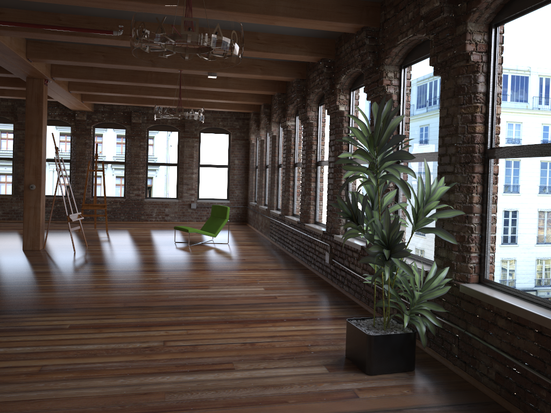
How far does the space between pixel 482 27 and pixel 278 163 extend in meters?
7.40

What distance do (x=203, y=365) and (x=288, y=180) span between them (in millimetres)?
6017

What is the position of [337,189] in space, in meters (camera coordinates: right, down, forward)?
(0.86, 0.06, 6.62)

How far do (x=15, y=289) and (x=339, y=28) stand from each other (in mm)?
4909

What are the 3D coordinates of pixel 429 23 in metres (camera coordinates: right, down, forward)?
(1.26, -1.33, 3.92)

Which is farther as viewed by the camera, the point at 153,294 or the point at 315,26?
the point at 153,294

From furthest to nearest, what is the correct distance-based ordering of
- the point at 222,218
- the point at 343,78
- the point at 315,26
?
the point at 222,218
the point at 343,78
the point at 315,26

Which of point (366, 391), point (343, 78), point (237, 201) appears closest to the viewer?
point (366, 391)

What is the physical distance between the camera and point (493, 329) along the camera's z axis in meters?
3.30

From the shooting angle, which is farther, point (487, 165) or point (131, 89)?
point (131, 89)

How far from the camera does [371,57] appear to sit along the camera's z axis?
203 inches

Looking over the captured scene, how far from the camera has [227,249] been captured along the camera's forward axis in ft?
30.5

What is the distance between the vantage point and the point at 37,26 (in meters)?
5.20

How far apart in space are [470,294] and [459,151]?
110 centimetres

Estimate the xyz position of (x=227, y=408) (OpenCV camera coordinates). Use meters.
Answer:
(-0.30, 1.42, 3.01)

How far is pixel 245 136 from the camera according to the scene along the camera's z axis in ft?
46.4

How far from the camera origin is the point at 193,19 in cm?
306

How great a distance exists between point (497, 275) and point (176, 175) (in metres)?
11.4

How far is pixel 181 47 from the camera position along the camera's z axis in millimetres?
3609

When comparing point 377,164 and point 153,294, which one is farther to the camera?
point 153,294

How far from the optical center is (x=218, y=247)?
9553 millimetres

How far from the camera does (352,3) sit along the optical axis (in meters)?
5.10

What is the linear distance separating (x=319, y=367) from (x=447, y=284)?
122 cm
